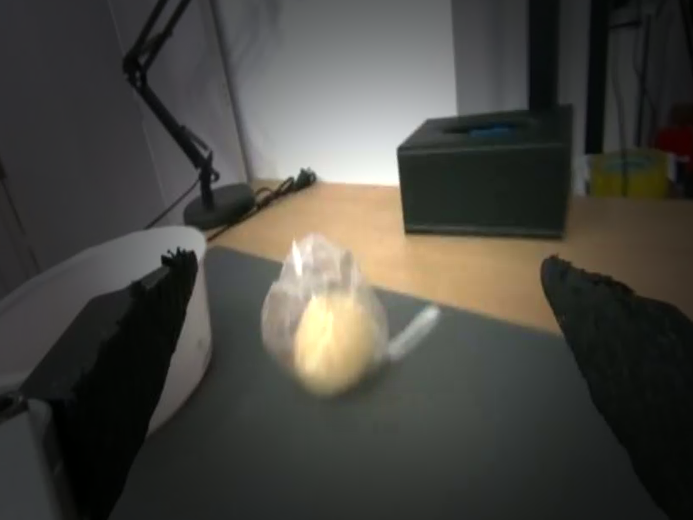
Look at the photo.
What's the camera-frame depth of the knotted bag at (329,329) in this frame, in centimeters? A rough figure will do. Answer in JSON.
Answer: {"value_cm": 33}
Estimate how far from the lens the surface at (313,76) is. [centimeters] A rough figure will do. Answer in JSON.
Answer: {"value_cm": 77}
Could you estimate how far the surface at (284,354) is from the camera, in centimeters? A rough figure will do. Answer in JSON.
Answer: {"value_cm": 35}
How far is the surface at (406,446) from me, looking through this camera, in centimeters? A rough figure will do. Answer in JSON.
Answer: {"value_cm": 30}
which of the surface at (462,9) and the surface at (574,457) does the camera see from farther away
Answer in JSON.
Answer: {"value": "surface at (462,9)"}
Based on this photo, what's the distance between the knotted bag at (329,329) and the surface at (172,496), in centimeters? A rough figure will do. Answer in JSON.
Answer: {"value_cm": 16}
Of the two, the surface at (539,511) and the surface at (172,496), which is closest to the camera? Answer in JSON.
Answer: {"value": "surface at (539,511)"}
